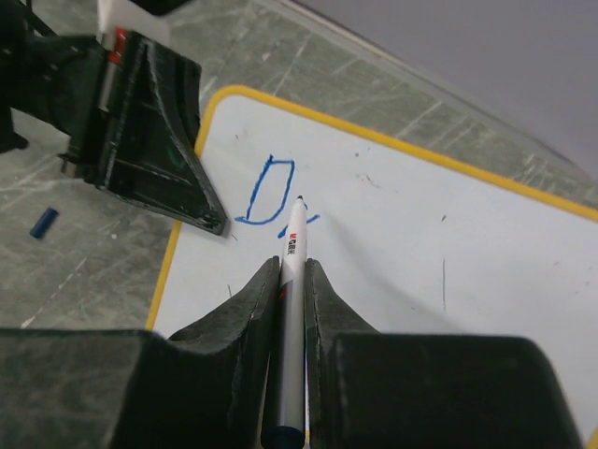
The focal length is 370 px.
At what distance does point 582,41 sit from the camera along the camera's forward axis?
43.4 cm

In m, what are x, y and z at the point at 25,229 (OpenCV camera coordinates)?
(-0.364, 0.009, 0.471)

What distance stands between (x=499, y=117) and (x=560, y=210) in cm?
44.1

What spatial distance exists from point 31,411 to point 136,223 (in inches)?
19.52

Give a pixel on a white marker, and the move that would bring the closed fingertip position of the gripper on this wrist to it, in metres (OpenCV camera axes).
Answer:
(297,229), offset (0.001, -0.015, 0.015)

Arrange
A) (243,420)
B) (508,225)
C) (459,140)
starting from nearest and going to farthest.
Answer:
(243,420) → (508,225) → (459,140)

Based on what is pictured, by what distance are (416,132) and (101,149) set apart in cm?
44.9

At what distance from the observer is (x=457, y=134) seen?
1.847 ft

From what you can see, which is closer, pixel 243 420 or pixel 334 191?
pixel 243 420

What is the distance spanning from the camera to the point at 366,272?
230 mm

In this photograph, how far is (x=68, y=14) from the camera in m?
0.594

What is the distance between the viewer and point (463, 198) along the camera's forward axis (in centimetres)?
21.4

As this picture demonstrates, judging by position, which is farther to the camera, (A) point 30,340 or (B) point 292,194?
(B) point 292,194

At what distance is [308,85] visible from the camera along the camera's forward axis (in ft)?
1.889

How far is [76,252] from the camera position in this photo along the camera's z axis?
46.5 cm

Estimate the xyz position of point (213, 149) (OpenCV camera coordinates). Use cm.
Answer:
(-6.1, -4.8, 24.0)

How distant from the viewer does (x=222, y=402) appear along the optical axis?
57 mm

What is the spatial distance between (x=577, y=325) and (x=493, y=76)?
449mm
